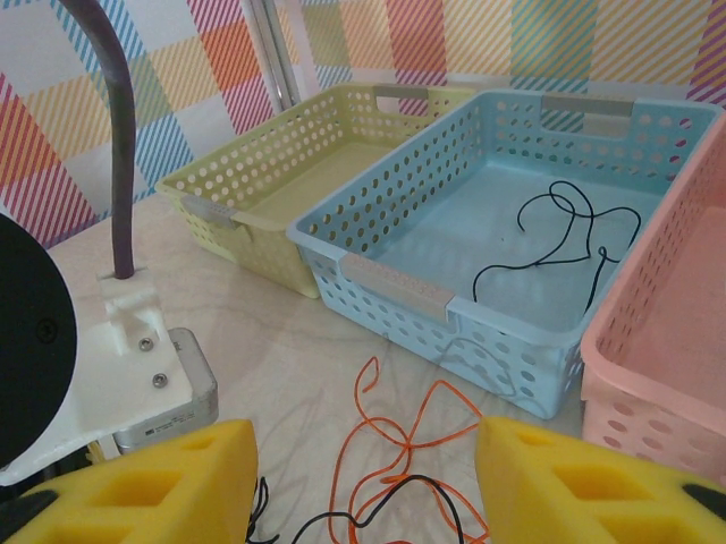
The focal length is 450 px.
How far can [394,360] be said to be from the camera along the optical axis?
318mm

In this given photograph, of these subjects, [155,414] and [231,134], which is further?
[231,134]

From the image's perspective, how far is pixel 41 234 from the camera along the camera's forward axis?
24.16 inches

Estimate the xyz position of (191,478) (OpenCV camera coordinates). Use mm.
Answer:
(-26, 31, 68)

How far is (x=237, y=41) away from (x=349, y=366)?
62.6 cm

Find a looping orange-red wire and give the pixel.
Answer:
(391,436)

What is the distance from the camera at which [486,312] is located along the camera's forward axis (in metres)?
0.223

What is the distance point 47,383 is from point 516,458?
0.350ft

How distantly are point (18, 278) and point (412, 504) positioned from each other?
21.4cm

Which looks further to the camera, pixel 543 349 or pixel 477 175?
pixel 477 175

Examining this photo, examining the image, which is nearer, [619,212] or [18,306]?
[18,306]

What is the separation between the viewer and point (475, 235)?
15.95 inches

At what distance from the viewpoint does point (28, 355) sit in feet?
0.338

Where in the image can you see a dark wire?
(564,238)

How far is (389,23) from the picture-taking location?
57.8 centimetres

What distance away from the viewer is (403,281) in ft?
0.823

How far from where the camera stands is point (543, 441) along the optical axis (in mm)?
77

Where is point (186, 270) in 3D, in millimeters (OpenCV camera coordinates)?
(-179, -3, 465)

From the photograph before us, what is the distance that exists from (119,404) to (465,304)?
0.162 meters
